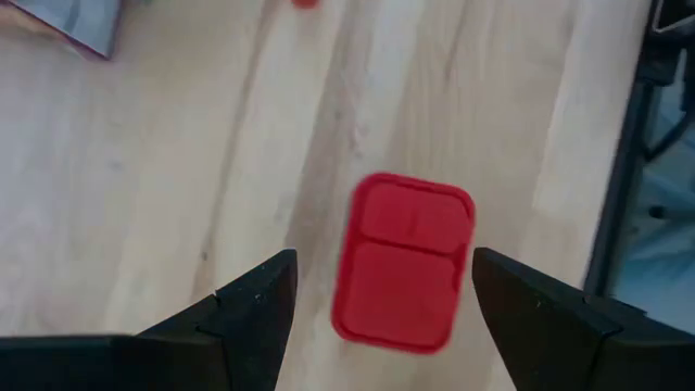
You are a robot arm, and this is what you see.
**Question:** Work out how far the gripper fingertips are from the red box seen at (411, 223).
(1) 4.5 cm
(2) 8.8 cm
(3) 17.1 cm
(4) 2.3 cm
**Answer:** 4

